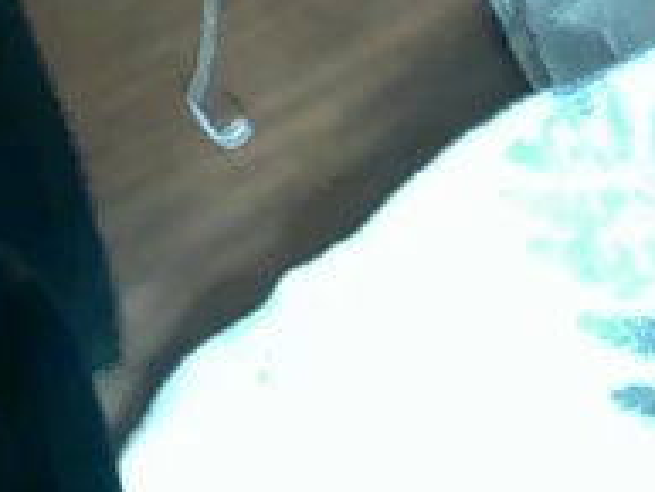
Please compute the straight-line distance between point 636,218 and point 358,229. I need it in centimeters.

~5.0 centimeters.

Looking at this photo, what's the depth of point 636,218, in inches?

~8.2 inches.

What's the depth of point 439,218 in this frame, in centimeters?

~21.3 centimeters.

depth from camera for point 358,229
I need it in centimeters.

~23.1 centimeters.

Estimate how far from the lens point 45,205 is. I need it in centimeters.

~21.3 centimeters.

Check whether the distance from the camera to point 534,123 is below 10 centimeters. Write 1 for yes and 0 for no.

0

